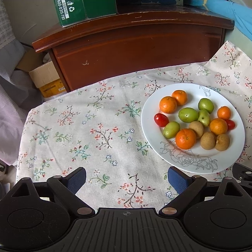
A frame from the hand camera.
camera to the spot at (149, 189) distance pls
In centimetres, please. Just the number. 19.6
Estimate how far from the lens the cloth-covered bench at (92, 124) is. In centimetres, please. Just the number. 28.5
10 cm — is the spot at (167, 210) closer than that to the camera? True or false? True
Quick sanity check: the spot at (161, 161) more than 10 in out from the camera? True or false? False
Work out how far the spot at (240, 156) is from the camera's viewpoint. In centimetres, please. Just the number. 19.4
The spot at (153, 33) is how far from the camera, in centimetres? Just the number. 27.3
